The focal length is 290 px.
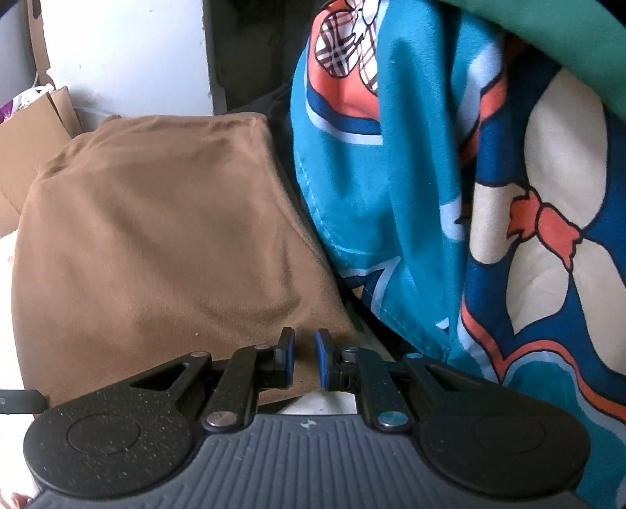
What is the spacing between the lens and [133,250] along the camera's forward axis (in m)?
0.159

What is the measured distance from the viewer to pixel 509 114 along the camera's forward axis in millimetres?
73

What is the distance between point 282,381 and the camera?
8.6 cm

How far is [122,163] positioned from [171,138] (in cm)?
5.9

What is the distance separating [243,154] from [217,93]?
0.219m

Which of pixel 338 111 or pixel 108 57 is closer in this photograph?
pixel 338 111

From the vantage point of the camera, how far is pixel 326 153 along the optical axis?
0.172m

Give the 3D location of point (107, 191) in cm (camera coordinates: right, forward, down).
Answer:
(-15.5, 17.8, -5.1)

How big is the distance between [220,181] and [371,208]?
121 mm

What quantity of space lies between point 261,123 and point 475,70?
0.222m

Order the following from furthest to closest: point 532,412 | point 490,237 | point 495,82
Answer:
point 490,237 > point 495,82 > point 532,412

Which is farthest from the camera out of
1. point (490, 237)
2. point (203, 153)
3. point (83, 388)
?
point (203, 153)

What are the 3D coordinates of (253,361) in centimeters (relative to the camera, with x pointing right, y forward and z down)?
(-1.6, 7.9, 3.0)

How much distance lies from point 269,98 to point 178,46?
0.507 ft

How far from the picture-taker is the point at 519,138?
0.256 feet

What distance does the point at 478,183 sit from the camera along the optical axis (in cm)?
9.1

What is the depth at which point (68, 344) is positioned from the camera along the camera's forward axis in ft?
0.415

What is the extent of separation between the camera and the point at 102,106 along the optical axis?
287mm

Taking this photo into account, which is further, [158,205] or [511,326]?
[158,205]

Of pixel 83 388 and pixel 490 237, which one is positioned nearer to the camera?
pixel 490 237

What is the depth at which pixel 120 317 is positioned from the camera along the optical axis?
14.0 cm

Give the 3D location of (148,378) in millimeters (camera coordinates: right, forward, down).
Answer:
(-43, 64, 32)

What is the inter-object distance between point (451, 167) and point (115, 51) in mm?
417
